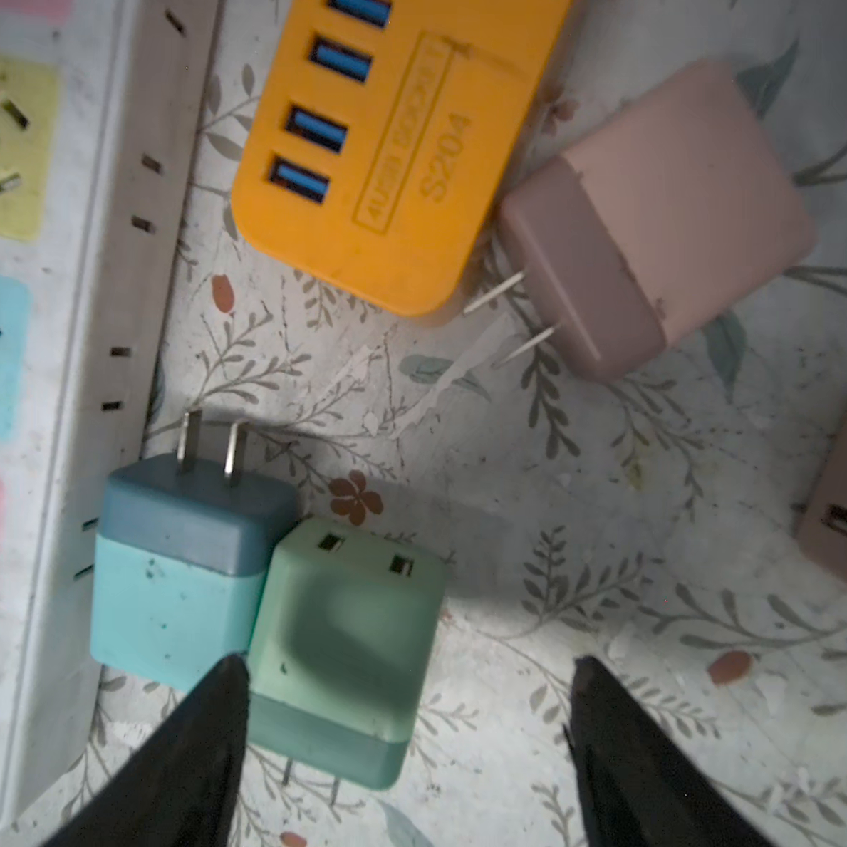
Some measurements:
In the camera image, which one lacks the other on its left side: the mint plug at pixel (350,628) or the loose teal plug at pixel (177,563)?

the loose teal plug

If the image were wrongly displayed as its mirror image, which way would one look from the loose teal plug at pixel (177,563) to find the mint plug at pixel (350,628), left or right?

left

